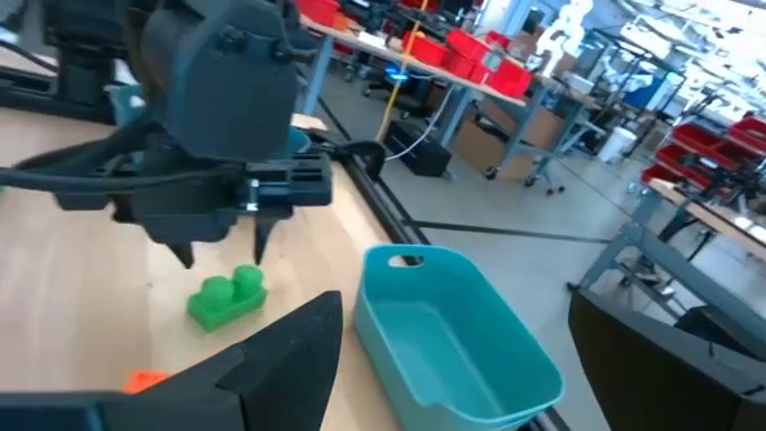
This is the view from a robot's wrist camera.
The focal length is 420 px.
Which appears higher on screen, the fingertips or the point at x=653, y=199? the point at x=653, y=199
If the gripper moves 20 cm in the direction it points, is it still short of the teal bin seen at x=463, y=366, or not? yep
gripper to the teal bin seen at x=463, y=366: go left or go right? right
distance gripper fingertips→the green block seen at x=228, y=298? approximately 29.9 cm
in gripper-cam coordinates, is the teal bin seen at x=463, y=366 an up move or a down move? down
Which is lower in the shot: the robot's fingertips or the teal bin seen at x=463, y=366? the teal bin seen at x=463, y=366
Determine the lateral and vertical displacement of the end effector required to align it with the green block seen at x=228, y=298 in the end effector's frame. 17.0 cm left, 11.9 cm down
